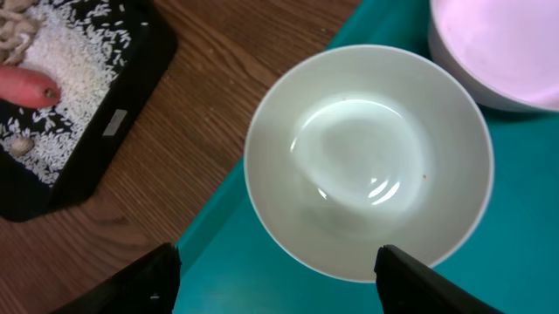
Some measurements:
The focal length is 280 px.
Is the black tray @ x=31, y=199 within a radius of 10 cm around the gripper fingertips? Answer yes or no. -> No
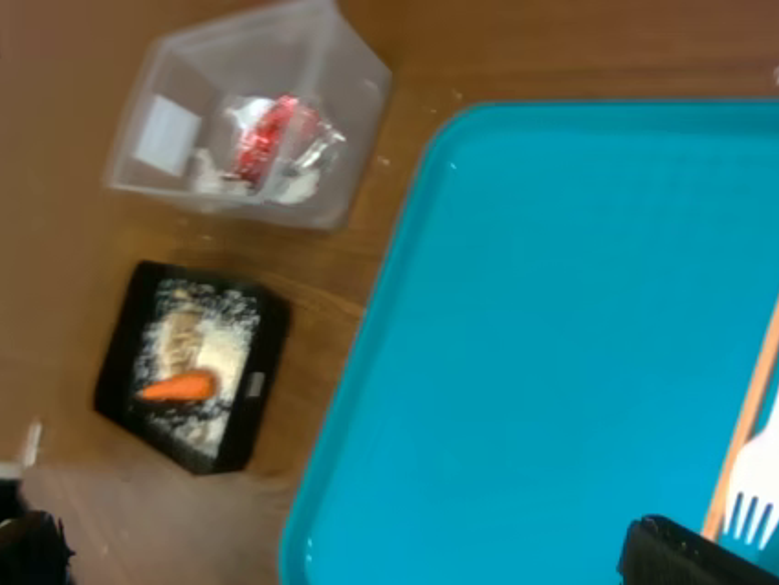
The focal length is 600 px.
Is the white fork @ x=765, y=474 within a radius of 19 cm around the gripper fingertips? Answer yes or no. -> No
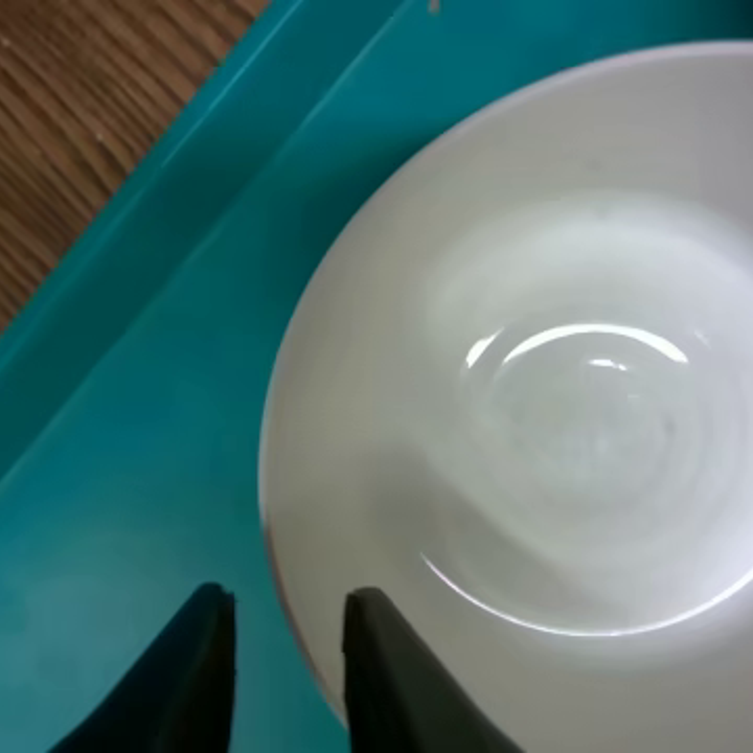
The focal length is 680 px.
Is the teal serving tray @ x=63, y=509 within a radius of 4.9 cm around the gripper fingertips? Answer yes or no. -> No
